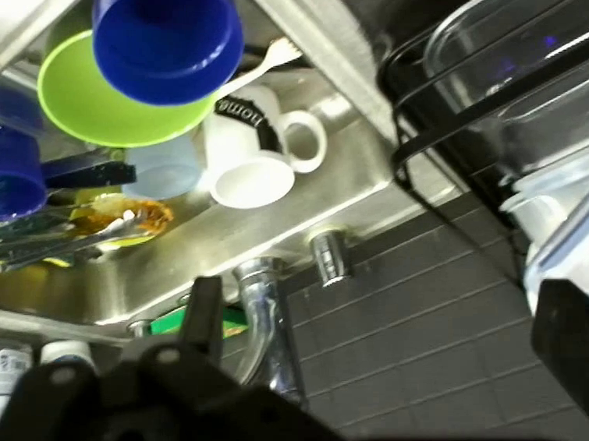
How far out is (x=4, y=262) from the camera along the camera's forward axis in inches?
23.76

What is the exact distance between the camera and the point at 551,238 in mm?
375

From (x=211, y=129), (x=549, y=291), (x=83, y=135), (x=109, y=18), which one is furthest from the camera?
(x=211, y=129)

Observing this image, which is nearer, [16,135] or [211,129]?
[16,135]

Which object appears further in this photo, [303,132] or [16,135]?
[303,132]

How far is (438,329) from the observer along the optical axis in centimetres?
64.8

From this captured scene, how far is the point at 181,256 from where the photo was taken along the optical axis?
0.713 metres

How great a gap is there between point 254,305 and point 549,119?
400 millimetres

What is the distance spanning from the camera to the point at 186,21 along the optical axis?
14.82 inches

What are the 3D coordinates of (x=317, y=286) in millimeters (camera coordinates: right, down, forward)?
(30, 86, 743)

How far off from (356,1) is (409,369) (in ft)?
1.419

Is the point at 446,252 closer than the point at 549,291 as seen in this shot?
No

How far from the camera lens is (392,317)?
683 mm

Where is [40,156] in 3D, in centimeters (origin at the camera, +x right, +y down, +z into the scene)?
(-22.7, -5.7, 50.5)

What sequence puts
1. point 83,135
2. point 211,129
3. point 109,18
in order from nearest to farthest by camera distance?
point 109,18 < point 83,135 < point 211,129

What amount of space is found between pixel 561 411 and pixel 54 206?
558 millimetres

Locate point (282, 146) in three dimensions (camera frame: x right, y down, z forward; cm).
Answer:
(-1.3, -7.3, 56.7)

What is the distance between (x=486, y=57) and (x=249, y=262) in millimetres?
396

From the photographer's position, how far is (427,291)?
0.658 m

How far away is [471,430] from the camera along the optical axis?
0.613 m

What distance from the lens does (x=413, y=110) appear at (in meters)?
0.373

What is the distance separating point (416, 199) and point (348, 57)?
0.367ft
